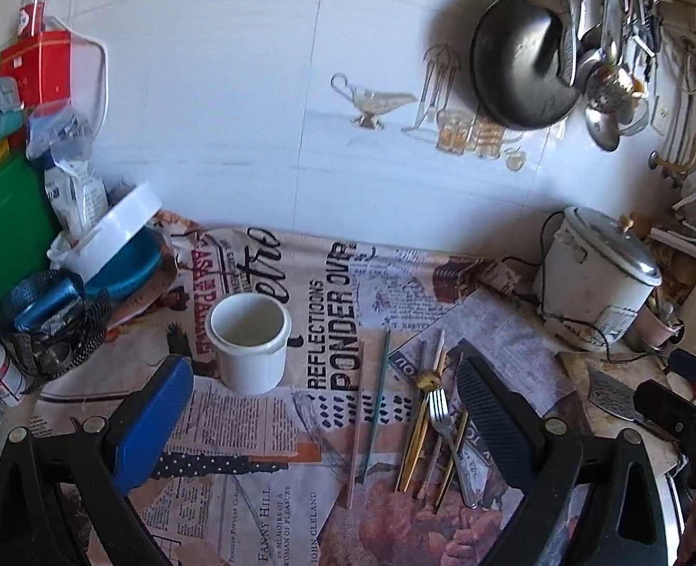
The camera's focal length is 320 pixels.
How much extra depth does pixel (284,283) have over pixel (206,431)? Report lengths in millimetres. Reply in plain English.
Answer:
Relative to pixel (206,431), pixel (284,283) is further back by 218 mm.
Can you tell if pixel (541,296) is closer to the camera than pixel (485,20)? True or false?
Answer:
False
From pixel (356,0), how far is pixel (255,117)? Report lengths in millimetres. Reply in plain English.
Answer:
distance from pixel (356,0) to pixel (255,117) is roughly 238 mm
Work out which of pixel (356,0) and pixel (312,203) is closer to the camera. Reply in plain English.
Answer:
Between pixel (356,0) and pixel (312,203), the one that comes first in depth is pixel (356,0).
